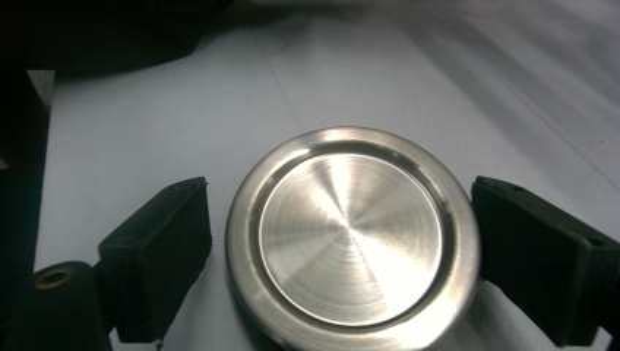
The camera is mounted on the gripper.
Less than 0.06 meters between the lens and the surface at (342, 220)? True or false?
false
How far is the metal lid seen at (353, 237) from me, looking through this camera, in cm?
9 centimeters
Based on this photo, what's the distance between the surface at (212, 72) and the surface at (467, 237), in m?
0.14 meters
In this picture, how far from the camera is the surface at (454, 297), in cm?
8 centimeters
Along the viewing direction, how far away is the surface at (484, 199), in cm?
8 centimeters
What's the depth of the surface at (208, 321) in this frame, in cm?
10 centimeters
